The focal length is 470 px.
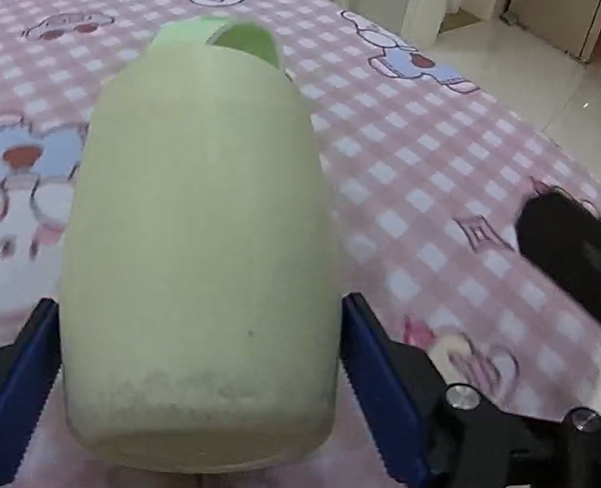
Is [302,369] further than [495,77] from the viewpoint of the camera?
No

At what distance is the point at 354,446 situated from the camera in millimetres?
143

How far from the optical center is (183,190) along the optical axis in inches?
3.76

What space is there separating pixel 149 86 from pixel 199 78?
0.048 feet

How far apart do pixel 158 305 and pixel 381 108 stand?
0.229 m

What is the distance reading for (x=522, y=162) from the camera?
27.3 centimetres

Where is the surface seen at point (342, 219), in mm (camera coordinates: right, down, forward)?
(19, -10, 209)

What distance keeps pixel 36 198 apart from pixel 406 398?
0.173m

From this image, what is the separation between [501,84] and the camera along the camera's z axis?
217.2cm

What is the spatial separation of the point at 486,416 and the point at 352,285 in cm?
11.1

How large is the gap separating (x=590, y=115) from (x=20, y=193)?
280.9 centimetres

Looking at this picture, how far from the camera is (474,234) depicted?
219mm

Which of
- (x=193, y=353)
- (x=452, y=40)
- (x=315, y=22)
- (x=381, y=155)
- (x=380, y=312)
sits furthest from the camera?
(x=452, y=40)

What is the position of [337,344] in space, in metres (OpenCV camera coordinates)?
(0.009, 0.023, 0.105)

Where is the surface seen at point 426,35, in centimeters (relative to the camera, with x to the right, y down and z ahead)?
(67.6, -101.0, 214.2)

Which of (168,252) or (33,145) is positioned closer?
(168,252)

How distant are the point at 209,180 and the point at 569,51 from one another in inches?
144.43

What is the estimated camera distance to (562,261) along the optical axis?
3.81 inches

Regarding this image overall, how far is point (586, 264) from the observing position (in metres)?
0.091

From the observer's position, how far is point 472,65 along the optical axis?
223.5cm

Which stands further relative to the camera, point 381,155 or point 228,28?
point 381,155

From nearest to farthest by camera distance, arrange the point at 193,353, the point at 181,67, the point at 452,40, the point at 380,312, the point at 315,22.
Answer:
1. the point at 193,353
2. the point at 181,67
3. the point at 380,312
4. the point at 315,22
5. the point at 452,40

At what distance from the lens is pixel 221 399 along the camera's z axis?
0.078m
